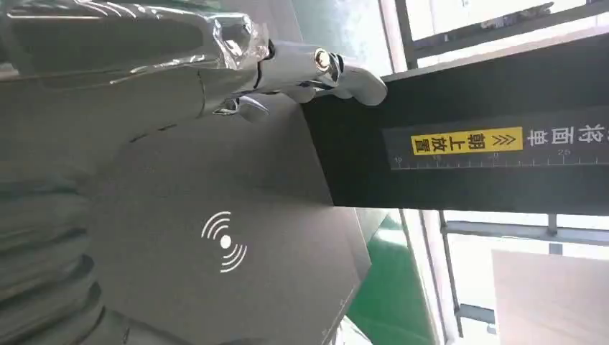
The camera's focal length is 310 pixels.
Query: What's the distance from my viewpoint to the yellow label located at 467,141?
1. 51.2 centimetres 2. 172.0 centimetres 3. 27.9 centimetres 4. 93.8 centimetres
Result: 3
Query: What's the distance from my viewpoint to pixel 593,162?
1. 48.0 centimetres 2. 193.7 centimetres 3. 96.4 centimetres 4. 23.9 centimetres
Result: 4
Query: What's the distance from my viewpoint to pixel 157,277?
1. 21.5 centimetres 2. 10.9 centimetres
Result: 1
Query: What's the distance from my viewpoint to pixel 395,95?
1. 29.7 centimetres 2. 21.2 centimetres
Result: 1
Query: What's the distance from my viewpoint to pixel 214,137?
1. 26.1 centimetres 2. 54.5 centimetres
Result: 1
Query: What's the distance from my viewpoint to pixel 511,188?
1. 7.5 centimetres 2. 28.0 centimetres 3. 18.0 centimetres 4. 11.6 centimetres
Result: 2
